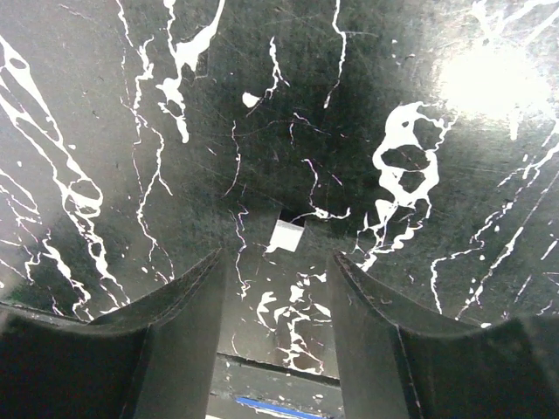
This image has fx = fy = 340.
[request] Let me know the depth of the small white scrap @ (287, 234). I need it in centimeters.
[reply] 15.7 cm
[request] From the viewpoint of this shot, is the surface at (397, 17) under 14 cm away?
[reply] yes
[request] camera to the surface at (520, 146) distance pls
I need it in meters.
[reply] 0.117 m
